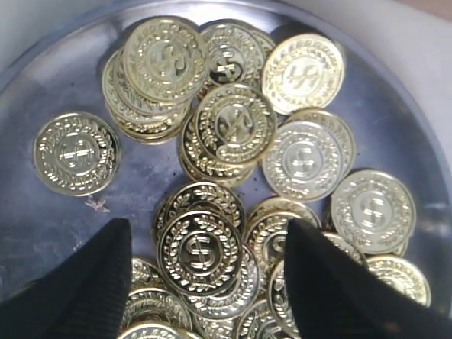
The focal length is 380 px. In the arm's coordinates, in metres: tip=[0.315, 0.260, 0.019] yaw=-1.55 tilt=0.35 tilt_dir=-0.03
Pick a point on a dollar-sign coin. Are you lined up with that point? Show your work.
Dollar-sign coin: at (201, 253)
Going straight down, the gripper lands at: (207, 223)
Gap right in the picture ~ -0.002 m
Gap up in the picture ~ -0.012 m
Picture right, in the arm's axes = (cos(yaw), sin(yaw)) = (cos(-1.55), sin(-1.55)) = (0.021, -1.000)
Picture up, in the arm's axes = (-sin(yaw), cos(yaw)) = (1.000, 0.021)
Move = gap right * picture right + gap up * picture up = -0.002 * (0.021, -1.000) + (-0.012) * (1.000, 0.021) = (-0.012, 0.002) m
Goal = tip + move = (0.315, 0.260) + (-0.012, 0.002) = (0.303, 0.262) m
Length of the move = sqrt((-0.012)**2 + 0.002**2) = 0.012 m
Lined up (within 0.02 m)? 0.012 < 0.02, so yes
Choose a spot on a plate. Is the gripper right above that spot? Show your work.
Plate: at (17, 202)
Going straight down, the gripper lands at: (207, 223)
Gap right in the picture ~ -0.076 m
Gap up in the picture ~ 0.007 m
Picture right, in the arm's axes = (cos(yaw), sin(yaw)) = (cos(-1.55), sin(-1.55)) = (0.021, -1.000)
Picture up, in the arm's axes = (-sin(yaw), cos(yaw)) = (1.000, 0.021)
Move = gap right * picture right + gap up * picture up = -0.076 * (0.021, -1.000) + 0.007 * (1.000, 0.021) = (0.005, 0.076) m
Goal = tip + move = (0.315, 0.260) + (0.005, 0.076) = (0.320, 0.336) m
Length of the move = sqrt(0.005**2 + 0.076**2) = 0.076 m
Lined up (within 0.02 m)? 0.076 >= 0.02, so no
